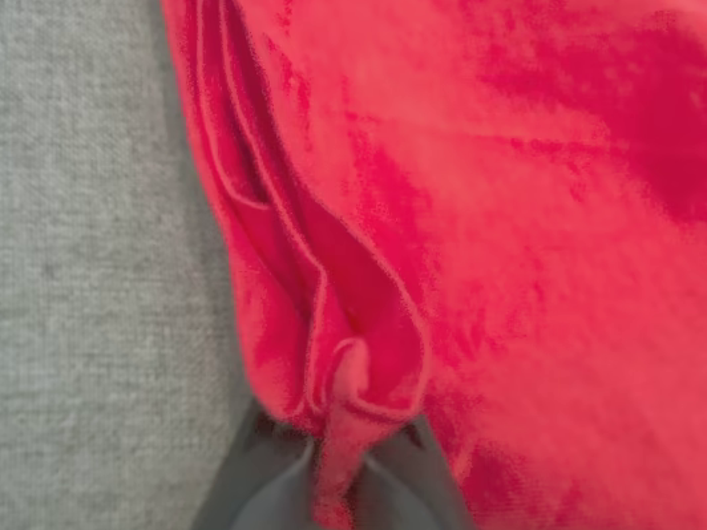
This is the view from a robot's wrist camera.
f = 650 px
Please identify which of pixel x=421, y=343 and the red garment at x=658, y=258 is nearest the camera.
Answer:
The closer one is pixel x=421, y=343.
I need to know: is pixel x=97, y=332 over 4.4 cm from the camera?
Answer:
Yes.
